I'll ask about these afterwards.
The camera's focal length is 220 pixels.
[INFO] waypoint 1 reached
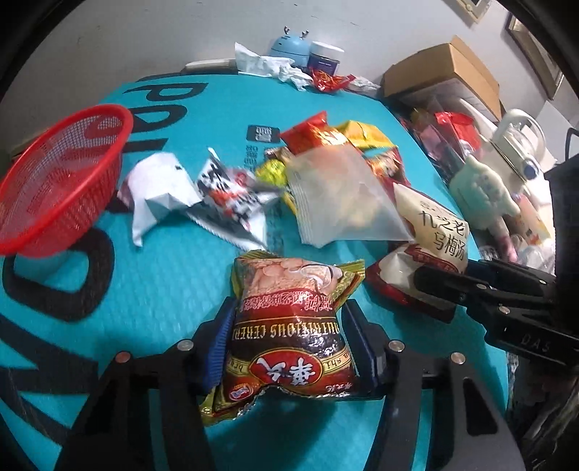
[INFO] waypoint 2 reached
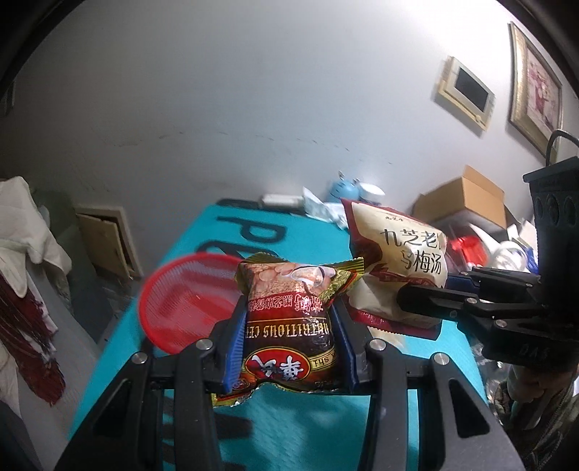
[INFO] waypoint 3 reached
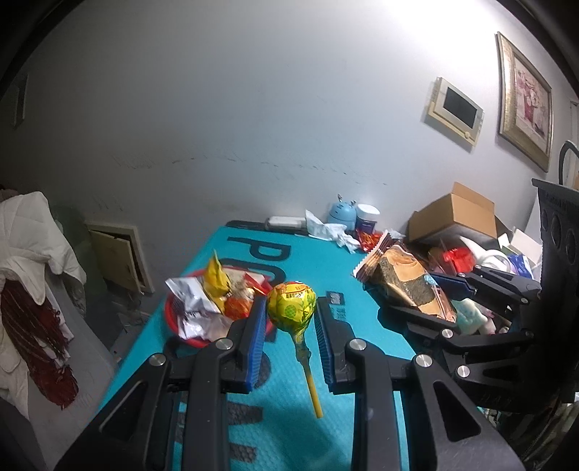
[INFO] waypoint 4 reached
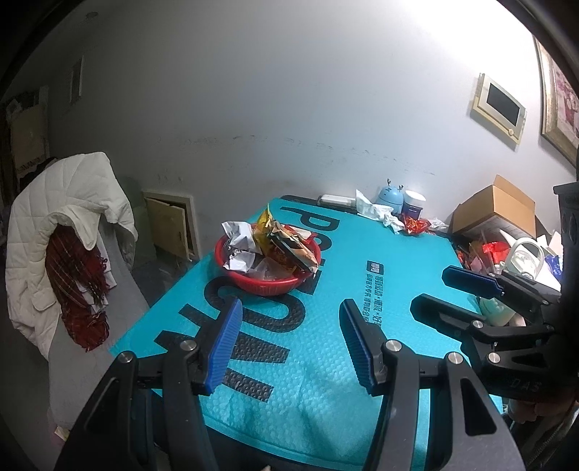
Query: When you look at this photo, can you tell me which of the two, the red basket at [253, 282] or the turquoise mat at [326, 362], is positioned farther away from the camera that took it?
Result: red basket
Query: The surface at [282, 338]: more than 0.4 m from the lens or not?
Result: no
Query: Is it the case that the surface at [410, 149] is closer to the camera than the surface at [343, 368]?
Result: no
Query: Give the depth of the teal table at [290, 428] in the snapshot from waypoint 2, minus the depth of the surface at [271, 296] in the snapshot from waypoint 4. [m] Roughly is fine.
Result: -0.17
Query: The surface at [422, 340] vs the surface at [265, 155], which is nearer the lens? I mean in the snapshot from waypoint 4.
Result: surface at [422, 340]
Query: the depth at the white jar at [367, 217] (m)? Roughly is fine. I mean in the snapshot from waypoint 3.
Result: 0.64
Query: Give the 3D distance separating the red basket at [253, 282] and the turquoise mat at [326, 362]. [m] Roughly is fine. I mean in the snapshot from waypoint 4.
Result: 0.15
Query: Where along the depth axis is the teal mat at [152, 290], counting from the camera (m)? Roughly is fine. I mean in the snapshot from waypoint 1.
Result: 0.12
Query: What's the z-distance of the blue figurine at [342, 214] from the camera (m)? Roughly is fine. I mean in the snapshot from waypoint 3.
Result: 0.63
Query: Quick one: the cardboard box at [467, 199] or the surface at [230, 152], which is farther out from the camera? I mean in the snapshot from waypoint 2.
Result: surface at [230, 152]
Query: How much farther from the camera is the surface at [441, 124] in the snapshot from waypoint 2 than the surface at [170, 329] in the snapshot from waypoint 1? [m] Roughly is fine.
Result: 0.37
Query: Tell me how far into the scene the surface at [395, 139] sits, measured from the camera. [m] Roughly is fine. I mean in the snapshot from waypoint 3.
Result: 0.57
